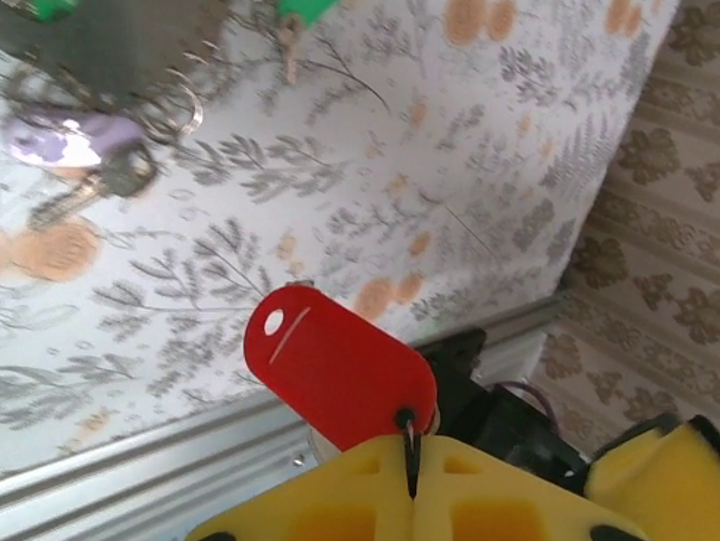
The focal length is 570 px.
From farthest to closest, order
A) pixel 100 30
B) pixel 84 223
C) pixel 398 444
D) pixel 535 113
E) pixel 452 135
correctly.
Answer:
pixel 535 113, pixel 452 135, pixel 84 223, pixel 100 30, pixel 398 444

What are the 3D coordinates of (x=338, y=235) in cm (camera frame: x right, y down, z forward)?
(-1.3, -2.2, 35.4)

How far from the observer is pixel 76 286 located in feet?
0.827

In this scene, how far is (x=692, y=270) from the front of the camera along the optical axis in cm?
61.8

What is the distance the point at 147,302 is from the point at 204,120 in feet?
0.301

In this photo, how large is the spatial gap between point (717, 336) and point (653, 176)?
0.194 meters

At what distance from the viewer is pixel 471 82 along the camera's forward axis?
0.375 m

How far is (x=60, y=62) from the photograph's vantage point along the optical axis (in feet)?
0.665

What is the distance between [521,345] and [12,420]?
54.9cm

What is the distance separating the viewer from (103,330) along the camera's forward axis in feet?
0.889

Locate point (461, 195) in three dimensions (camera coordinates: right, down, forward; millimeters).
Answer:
(78, -57, 433)

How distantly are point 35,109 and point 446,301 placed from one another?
35.7 centimetres

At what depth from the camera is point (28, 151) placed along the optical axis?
8.39 inches

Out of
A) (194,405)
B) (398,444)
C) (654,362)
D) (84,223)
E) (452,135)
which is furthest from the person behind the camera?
(654,362)

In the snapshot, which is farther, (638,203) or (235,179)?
(638,203)

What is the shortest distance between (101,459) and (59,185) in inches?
6.14

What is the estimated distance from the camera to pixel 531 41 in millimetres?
401

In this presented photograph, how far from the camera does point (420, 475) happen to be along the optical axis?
0.077 meters

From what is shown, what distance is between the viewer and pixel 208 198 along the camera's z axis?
276 mm

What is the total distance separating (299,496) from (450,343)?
46.3 centimetres

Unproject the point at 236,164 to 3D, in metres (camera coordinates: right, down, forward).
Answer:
(-0.059, -0.051, 0.278)

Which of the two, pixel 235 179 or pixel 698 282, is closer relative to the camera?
pixel 235 179

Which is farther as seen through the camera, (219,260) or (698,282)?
(698,282)
